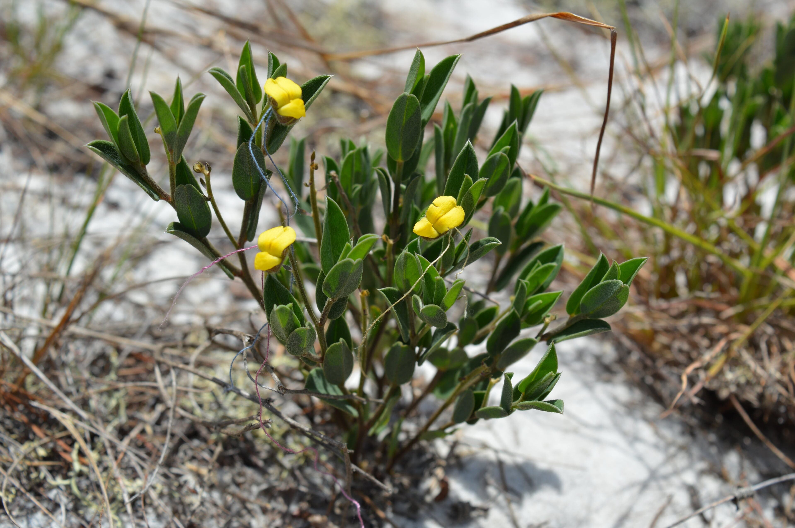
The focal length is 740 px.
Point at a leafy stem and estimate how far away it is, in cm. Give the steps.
Location: (440, 410)
Endpoints: (386, 470), (484, 364)
Apparent span = sqrt((484 - 386)**2 + (470 - 364)**2) = 144 px
Actual span ~ 4.1 cm
Depth = focal length * actual span / apparent span = 740 * 4.1 / 144 = 21.1 cm
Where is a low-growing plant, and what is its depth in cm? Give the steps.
Location: (382, 249)
Endpoints: (124, 94), (557, 360)
Apparent span = sqrt((557 - 124)**2 + (360 - 94)**2) = 508 px
Actual span ~ 13.3 cm
Depth = focal length * actual span / apparent span = 740 * 13.3 / 508 = 19.4 cm
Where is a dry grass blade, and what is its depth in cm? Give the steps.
Location: (504, 29)
Endpoints: (323, 55), (611, 74)
Apparent span = sqrt((611 - 323)**2 + (74 - 55)**2) = 289 px
Actual span ~ 8.5 cm
Depth = focal length * actual span / apparent span = 740 * 8.5 / 289 = 21.8 cm
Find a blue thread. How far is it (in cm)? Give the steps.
Location: (278, 170)
Endpoints: (258, 123), (289, 224)
Apparent span = sqrt((289 - 258)**2 + (224 - 123)**2) = 106 px
Actual span ~ 2.5 cm
Depth = focal length * actual span / apparent span = 740 * 2.5 / 106 = 17.5 cm
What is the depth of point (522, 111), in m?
0.218
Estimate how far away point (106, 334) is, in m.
0.273
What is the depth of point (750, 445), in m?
0.289
